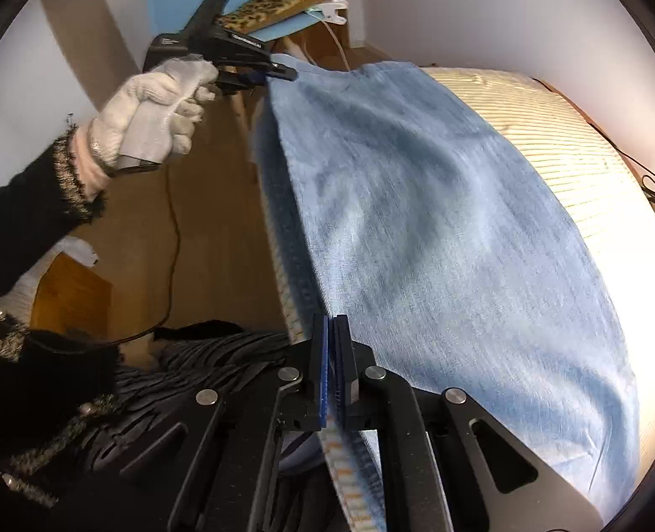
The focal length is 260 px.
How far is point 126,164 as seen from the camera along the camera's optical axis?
0.569 feet

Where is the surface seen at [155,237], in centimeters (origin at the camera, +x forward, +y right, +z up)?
(77.2, -59.0, 9.5)

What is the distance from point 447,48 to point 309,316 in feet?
3.488

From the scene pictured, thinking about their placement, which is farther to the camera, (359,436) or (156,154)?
(156,154)

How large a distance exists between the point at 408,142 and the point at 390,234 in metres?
0.098

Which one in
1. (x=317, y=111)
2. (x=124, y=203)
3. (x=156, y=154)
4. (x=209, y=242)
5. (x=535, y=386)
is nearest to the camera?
(x=535, y=386)

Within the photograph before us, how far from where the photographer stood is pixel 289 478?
0.535ft

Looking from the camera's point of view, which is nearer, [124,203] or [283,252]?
[283,252]

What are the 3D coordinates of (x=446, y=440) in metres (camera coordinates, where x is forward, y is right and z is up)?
(0.058, 0.034, -0.050)

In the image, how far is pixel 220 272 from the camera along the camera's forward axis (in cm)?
69.1

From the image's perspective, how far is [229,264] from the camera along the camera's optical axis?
699 millimetres

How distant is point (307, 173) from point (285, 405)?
0.171m

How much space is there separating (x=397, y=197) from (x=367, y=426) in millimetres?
162

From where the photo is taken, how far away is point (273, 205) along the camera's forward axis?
20.8 centimetres

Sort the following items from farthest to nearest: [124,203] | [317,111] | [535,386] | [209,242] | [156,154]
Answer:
[124,203] → [209,242] → [317,111] → [156,154] → [535,386]

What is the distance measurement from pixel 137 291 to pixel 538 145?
3.327 feet

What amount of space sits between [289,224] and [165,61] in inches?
8.48

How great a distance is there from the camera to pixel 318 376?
8.2 centimetres

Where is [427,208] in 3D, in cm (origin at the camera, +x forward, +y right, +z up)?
(18.0, 7.2, 4.1)

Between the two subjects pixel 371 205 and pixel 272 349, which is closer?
pixel 371 205

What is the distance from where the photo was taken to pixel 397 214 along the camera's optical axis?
0.605 feet

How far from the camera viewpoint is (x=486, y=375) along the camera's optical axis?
0.455ft

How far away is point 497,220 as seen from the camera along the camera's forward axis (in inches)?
7.17
